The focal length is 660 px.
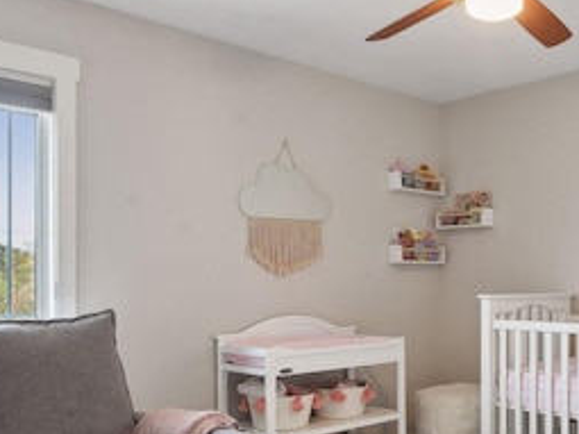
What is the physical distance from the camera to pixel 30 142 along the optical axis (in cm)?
321

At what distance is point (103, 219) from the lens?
3.21 metres

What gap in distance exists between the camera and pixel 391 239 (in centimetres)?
414

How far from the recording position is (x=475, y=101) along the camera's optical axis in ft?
13.8

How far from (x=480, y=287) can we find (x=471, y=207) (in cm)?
52

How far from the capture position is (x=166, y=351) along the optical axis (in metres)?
3.31

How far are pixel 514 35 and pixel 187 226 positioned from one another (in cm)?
182

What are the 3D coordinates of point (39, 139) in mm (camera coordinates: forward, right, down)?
(3217, -1001, -303)

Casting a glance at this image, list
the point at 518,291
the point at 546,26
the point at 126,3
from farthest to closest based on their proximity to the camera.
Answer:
the point at 518,291, the point at 126,3, the point at 546,26

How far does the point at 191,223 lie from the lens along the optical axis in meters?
3.44

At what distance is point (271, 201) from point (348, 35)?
0.94 meters

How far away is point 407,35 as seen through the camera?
3.27 meters

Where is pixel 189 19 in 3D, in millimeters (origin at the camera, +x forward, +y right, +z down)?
(3345, -406, -879)

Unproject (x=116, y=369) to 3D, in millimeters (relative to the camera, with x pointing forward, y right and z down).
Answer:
(2705, -624, 588)

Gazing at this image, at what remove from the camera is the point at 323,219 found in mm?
3862

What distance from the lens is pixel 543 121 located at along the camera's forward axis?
3739mm

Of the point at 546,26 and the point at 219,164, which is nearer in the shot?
the point at 546,26

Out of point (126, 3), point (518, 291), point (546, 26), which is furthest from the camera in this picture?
point (518, 291)

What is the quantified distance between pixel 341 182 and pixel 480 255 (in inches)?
39.4

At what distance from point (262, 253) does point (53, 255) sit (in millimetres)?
980

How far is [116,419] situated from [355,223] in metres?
1.88

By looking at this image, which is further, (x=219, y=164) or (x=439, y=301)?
(x=439, y=301)

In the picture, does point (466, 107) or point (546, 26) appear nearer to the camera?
point (546, 26)
